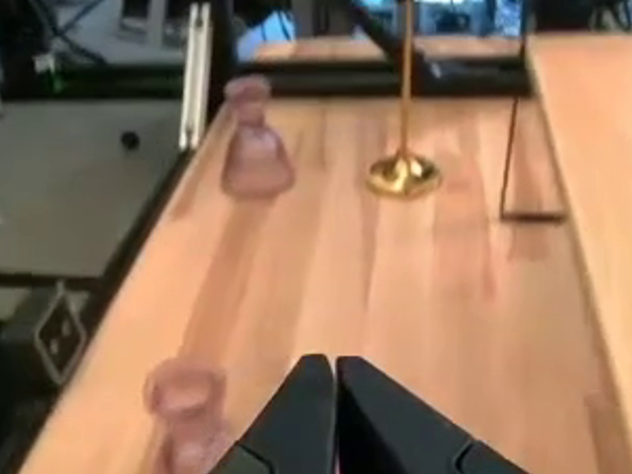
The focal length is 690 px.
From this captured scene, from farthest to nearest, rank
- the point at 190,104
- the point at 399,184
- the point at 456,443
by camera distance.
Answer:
the point at 190,104
the point at 399,184
the point at 456,443

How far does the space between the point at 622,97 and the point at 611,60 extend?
5.5 centimetres

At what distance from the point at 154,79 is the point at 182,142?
6.06 inches

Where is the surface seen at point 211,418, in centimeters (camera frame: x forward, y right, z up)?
(30.7, -4.8, -8.3)

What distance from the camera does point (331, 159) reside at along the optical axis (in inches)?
25.85

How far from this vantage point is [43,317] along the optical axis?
406 millimetres

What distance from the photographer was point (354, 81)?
0.763m

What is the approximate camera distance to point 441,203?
1.911 ft

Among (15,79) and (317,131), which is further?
(15,79)

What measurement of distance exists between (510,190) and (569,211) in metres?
0.292

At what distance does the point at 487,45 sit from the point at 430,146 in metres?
0.252

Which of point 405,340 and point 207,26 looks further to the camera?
point 207,26

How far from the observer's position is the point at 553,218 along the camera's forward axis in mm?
554

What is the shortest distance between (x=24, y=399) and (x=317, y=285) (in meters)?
0.213

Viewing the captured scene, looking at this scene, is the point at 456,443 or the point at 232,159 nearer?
the point at 456,443

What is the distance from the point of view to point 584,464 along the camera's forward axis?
14.38 inches

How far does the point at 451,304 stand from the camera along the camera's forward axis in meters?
0.476

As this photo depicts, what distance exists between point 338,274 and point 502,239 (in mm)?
131

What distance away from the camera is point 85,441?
393 mm

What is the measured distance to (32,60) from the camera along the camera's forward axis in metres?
0.797

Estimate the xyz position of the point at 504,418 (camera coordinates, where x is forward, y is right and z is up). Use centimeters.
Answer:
(39.4, 10.8, -10.4)

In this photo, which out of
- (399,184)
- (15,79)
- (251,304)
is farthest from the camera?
(15,79)

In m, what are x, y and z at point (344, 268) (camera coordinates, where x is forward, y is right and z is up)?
(0.517, 0.020, -0.024)
